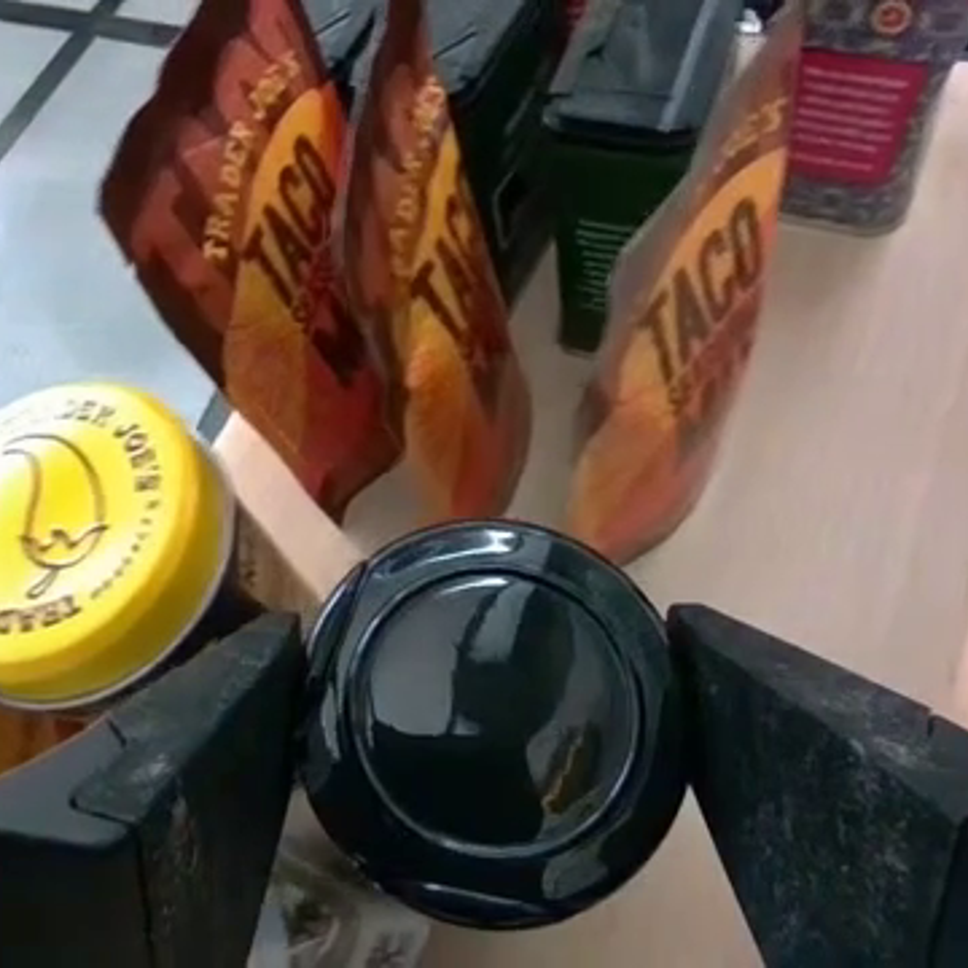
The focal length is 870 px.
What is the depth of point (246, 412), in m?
0.183
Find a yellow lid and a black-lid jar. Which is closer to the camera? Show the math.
Yellow lid: at (71, 525), depth ~ 12.3 cm
Black-lid jar: at (493, 770), depth ~ 9.1 cm
Depths: 9.1 < 12.3
Closer to the camera: black-lid jar
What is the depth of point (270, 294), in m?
0.177
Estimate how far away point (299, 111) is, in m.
0.178
